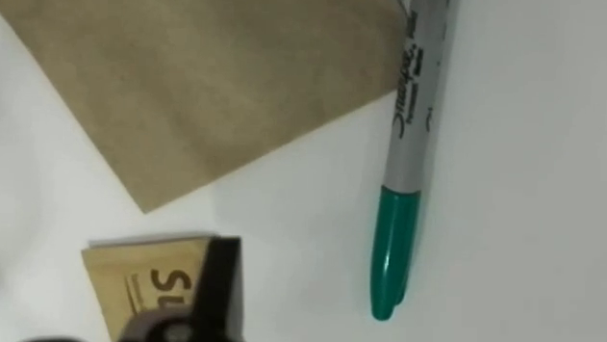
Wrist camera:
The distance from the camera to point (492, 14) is 21 centimeters.
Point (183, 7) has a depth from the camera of 21 centimeters.
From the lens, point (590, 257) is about 24 centimeters away.
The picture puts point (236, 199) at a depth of 24 centimeters.
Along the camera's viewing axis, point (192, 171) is 23 centimeters out.
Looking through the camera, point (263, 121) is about 23 centimeters away.
